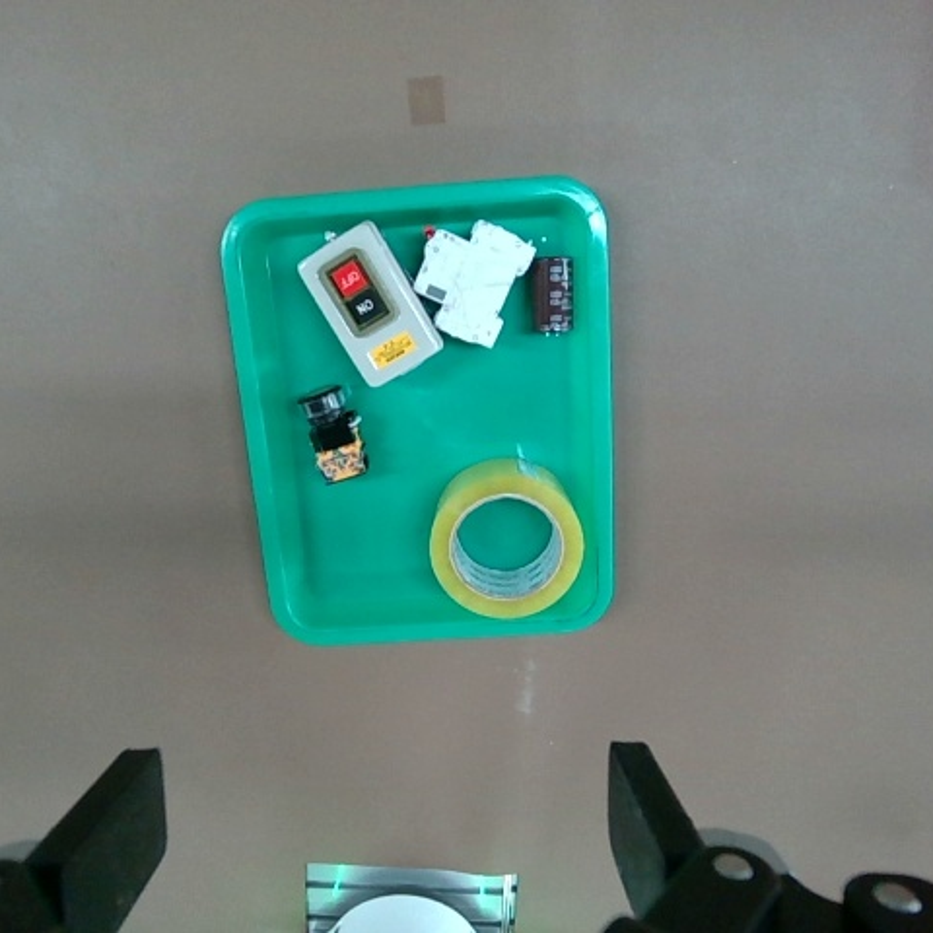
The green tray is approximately 264 millimetres in width.
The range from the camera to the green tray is 600 millimetres.
